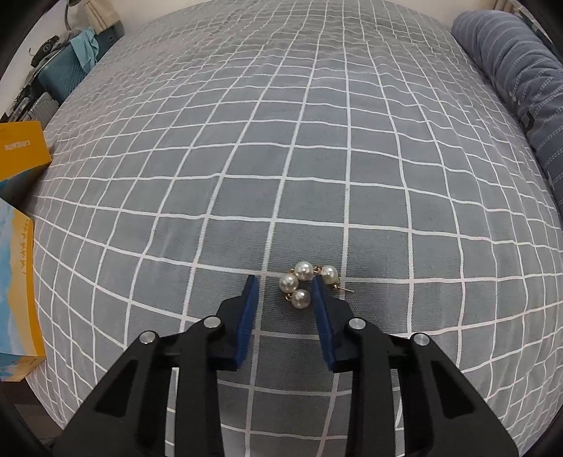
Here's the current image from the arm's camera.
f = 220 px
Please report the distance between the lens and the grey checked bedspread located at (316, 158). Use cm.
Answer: About 17.1 cm
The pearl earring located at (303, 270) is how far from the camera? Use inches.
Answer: About 5.0 in
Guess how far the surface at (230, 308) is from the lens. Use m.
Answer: About 0.085 m
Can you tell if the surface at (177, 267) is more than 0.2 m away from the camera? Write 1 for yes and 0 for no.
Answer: 0
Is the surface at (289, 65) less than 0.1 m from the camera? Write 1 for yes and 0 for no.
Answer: 0
